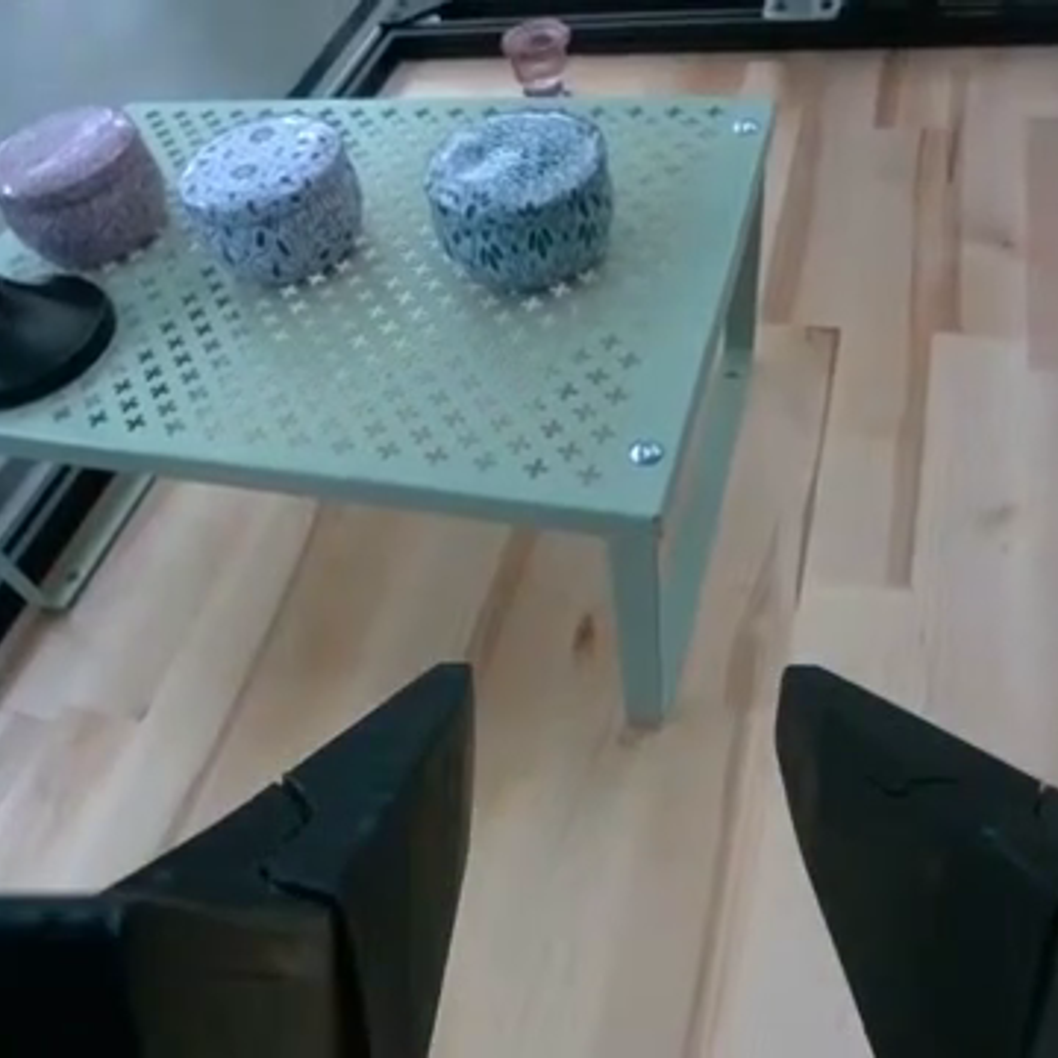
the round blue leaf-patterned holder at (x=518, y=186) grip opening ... 59 millimetres
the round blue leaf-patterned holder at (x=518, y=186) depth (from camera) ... 296 millimetres
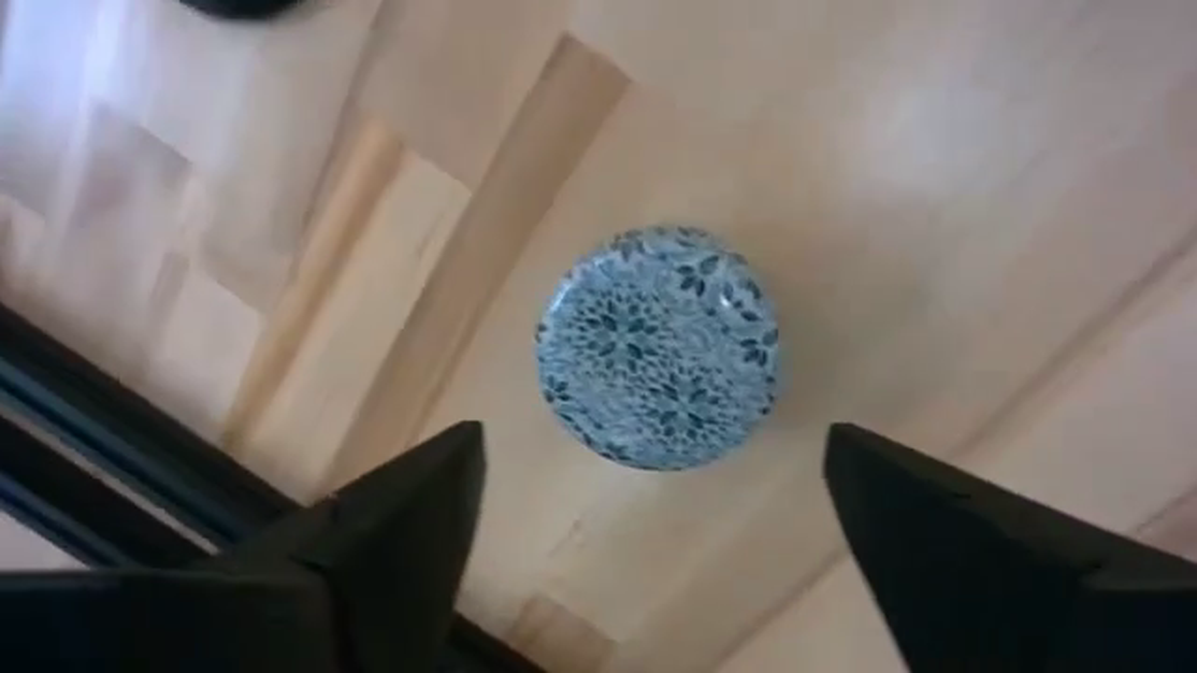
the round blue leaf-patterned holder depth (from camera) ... 146 millimetres
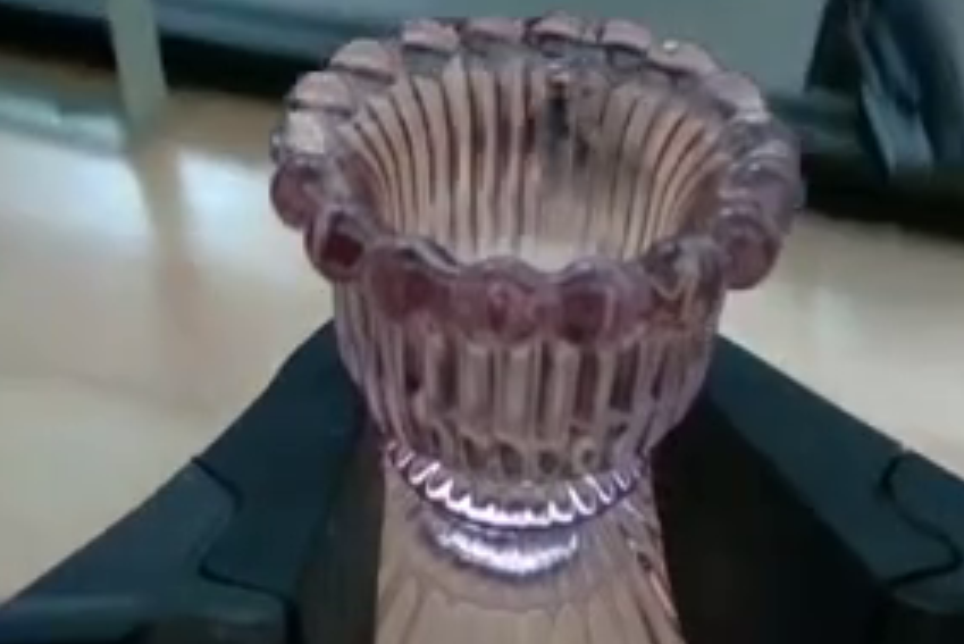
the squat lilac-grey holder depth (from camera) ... 103 millimetres
